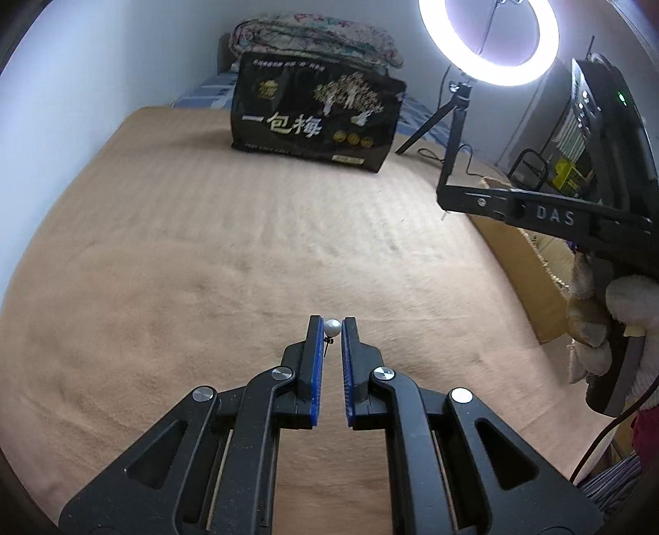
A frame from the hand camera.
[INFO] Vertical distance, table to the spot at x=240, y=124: 38 mm
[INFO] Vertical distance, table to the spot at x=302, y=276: 0 mm
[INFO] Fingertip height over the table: 56 mm
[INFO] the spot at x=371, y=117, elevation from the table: 80 mm
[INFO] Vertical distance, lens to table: 175 mm
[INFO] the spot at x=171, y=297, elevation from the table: 0 mm
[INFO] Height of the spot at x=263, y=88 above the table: 92 mm
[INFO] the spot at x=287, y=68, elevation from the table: 125 mm
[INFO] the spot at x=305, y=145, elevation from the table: 19 mm
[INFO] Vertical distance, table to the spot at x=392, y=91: 126 mm
